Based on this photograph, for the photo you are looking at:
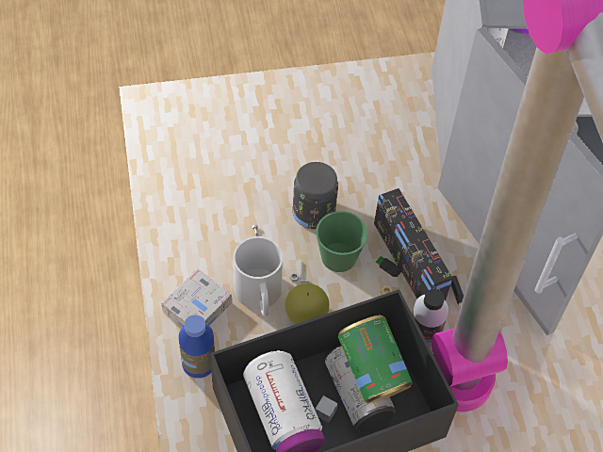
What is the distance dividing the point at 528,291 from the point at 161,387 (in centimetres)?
59.5

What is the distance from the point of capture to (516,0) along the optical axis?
1.565 metres

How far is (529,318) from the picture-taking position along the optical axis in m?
1.726

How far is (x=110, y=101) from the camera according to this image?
2.979m

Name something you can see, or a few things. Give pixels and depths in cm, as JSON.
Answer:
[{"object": "can", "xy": [374, 359], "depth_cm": 151.0}]

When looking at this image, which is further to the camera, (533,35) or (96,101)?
(96,101)

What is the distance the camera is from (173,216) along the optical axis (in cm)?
181.0

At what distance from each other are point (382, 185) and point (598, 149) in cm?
40.0

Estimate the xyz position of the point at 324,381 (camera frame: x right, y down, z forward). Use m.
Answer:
(0.035, 0.240, 1.648)

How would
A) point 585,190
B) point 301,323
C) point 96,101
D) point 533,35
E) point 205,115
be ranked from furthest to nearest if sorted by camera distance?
point 96,101
point 205,115
point 301,323
point 585,190
point 533,35

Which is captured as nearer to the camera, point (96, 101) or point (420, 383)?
point (420, 383)

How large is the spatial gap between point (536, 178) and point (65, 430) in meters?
1.582

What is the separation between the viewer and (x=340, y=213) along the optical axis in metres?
1.736

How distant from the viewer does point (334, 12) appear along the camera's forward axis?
10.486ft

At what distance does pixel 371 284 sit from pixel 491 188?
24.9 centimetres

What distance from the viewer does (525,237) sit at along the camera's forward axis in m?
1.280

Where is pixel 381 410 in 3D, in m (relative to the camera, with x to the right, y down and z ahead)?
(0.116, 0.268, 1.557)

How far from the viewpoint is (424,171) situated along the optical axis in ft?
6.167
